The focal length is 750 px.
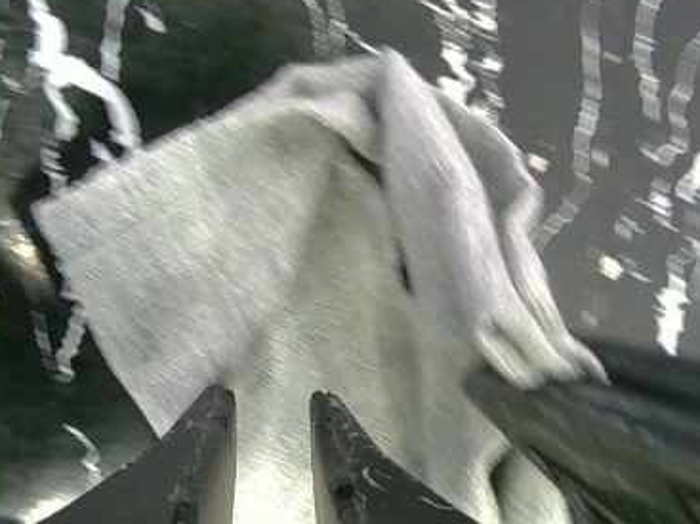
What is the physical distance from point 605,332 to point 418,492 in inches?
6.71

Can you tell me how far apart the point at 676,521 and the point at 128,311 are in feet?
0.357

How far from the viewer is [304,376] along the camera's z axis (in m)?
0.178

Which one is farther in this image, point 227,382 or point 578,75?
point 578,75

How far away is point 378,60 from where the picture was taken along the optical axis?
0.568 ft

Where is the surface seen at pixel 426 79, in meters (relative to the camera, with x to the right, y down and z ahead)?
(0.019, -0.047, 0.197)

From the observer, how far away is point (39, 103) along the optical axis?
144 millimetres

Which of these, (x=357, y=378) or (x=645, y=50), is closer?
(x=357, y=378)

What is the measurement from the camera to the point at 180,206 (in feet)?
0.518

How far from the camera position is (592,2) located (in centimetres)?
22.8

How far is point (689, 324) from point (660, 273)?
1.07 inches

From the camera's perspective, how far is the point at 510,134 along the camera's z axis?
215 mm

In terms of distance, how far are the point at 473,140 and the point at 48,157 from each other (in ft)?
0.309

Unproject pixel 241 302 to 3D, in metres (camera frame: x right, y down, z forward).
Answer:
(-0.025, 0.009, 0.168)

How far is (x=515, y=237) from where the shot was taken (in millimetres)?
144

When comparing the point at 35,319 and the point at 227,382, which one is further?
the point at 227,382

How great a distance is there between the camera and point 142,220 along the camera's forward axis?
15.4 cm

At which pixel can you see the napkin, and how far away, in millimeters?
(248, 254), 168 millimeters
